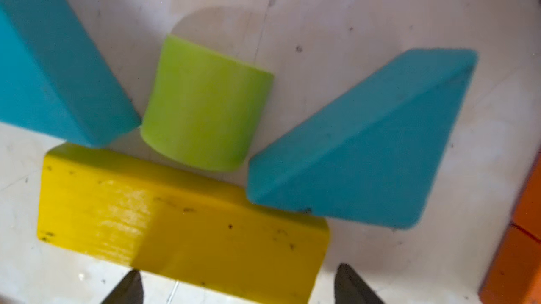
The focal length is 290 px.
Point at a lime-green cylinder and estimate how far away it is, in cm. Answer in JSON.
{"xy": [205, 106], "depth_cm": 8.0}
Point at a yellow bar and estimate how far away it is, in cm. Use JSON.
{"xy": [178, 224], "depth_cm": 8.7}
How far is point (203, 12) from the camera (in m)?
0.089
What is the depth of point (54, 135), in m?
0.069
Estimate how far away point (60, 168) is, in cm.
8.5
